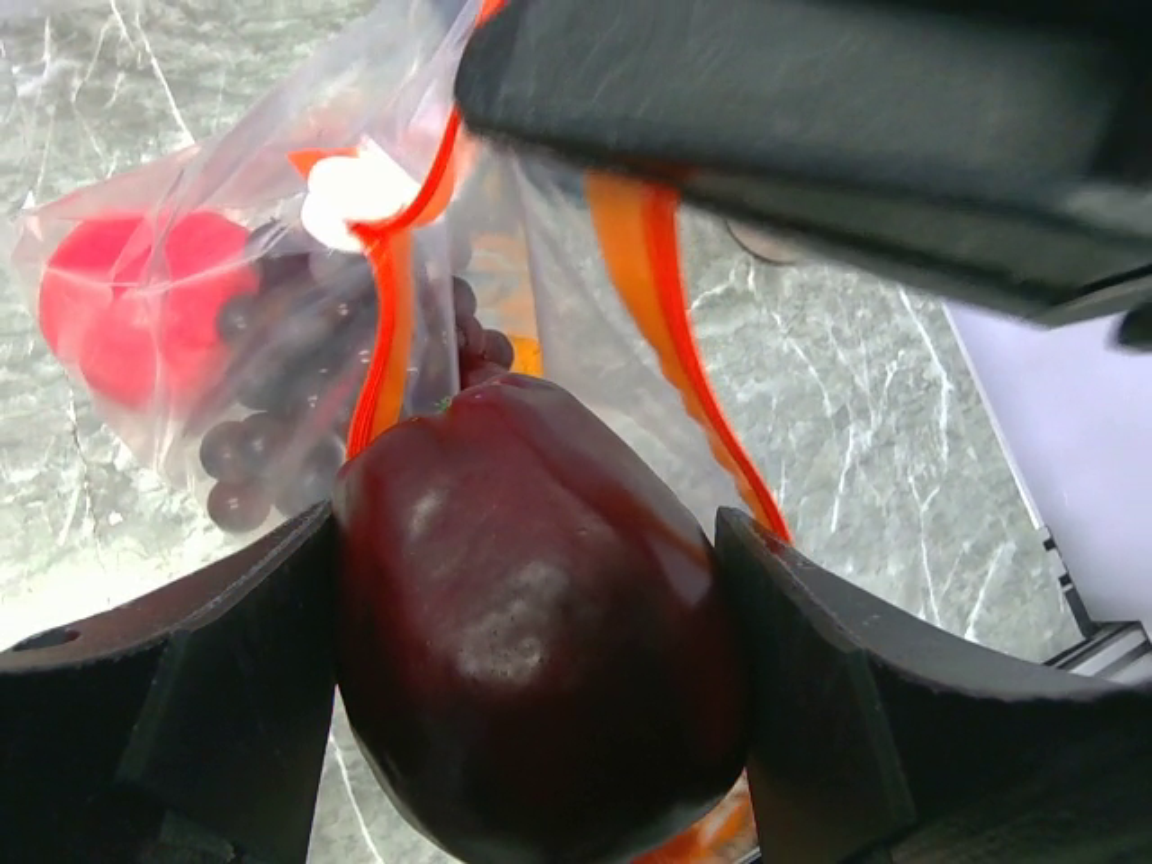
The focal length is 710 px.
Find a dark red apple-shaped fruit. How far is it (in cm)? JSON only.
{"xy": [542, 666], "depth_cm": 9.5}
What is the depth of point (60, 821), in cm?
6.2
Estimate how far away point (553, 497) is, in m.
0.11
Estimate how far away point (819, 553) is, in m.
0.46
